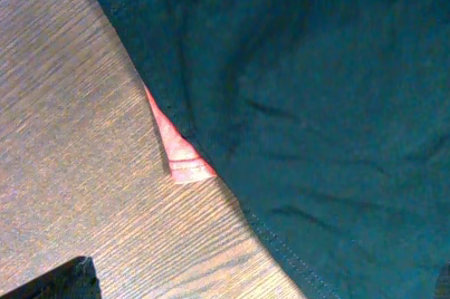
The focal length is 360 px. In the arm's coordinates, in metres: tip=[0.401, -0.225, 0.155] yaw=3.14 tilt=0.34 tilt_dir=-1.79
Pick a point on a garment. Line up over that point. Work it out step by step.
Garment: at (385, 79)
Spot straight below the gripper: (251, 176)
Error right in the picture ≈ 0.086 m
Error up in the picture ≈ 0.064 m
Picture right, in the arm's axes = (cos(yaw), sin(yaw)) = (cos(3.14), sin(3.14)) = (-1.000, 0.002)
Picture up, in the arm's axes = (-sin(yaw), cos(yaw)) = (-0.002, -1.000)
Move = error right × picture right + error up × picture up = 0.086 × (-1.000, 0.002) + 0.064 × (-0.002, -1.000) = (-0.086, -0.064) m
Goal = tip + move = (0.401, -0.225) + (-0.086, -0.064) = (0.315, -0.289) m
Length of the move = √((-0.086)² + (-0.064)²) = 0.107 m
Lined up before the move (within 0.02 m)? 0.107 ≥ 0.02, so no
